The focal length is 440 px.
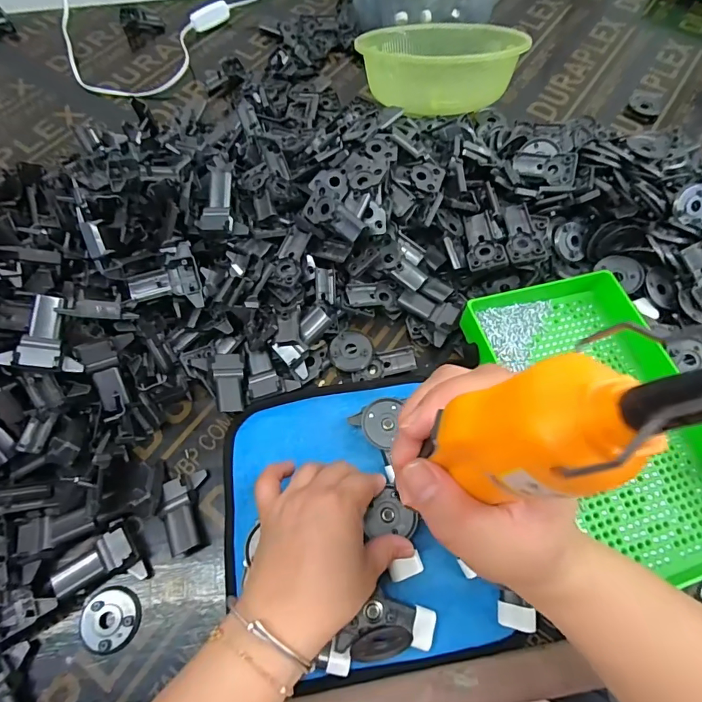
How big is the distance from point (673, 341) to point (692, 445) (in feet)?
0.33

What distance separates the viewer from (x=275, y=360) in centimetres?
40.3

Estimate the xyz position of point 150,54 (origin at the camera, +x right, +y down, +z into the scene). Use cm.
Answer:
(-28.0, -41.4, 61.6)

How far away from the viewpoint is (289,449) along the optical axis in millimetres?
378

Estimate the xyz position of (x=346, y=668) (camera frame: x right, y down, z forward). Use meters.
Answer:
(-0.003, 0.215, 0.299)

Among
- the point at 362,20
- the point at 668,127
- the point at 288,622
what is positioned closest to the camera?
the point at 288,622

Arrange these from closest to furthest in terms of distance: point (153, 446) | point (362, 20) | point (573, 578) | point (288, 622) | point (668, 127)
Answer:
point (573, 578) → point (288, 622) → point (153, 446) → point (668, 127) → point (362, 20)

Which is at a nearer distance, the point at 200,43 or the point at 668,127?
the point at 668,127

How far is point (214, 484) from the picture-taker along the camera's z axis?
1.195ft

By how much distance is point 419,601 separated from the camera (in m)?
0.32

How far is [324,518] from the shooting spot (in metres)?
0.27

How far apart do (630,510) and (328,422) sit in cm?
24.4

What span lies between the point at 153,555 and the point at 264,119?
44.8 cm

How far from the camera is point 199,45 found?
2.080 feet

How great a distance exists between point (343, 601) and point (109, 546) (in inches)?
7.57

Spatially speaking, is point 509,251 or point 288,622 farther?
point 509,251

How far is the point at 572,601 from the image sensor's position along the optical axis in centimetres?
20.6

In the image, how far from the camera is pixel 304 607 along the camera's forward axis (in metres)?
0.24

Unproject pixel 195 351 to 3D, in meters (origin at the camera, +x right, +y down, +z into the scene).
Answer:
(-0.141, 0.000, 0.402)

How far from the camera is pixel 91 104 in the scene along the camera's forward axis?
1.874 ft

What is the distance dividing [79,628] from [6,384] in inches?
7.38

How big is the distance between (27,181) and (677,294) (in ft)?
2.01

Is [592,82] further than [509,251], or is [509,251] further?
[592,82]
